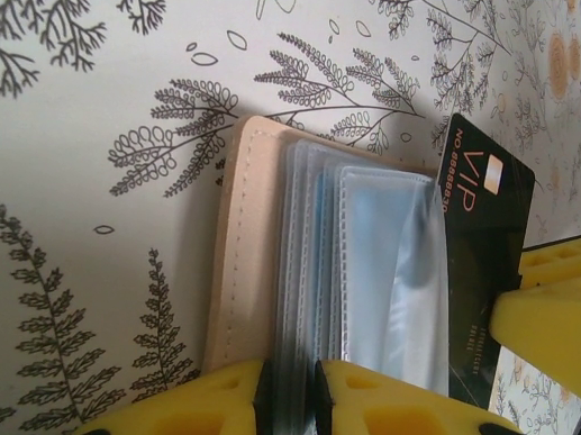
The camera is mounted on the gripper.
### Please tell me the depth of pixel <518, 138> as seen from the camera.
8.6 inches.

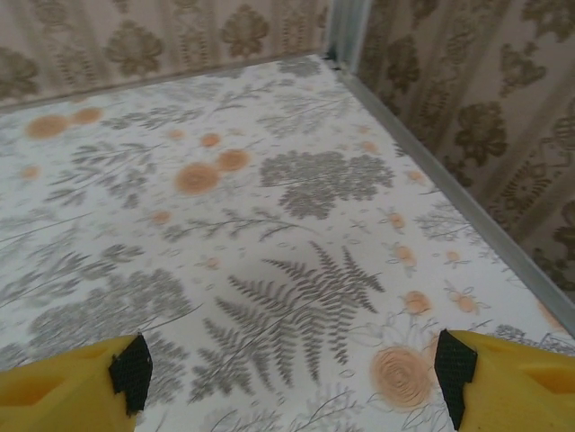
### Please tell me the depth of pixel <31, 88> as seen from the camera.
15.8 inches.

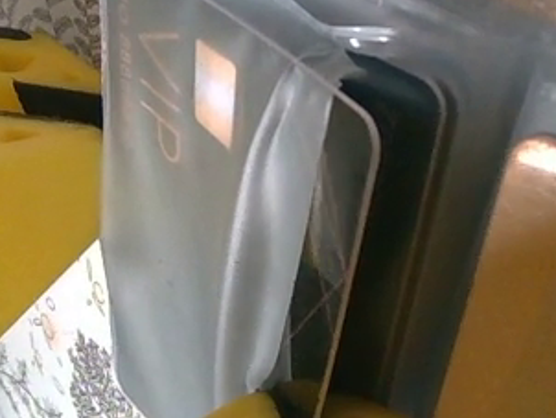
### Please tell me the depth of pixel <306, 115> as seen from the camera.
2.8 inches.

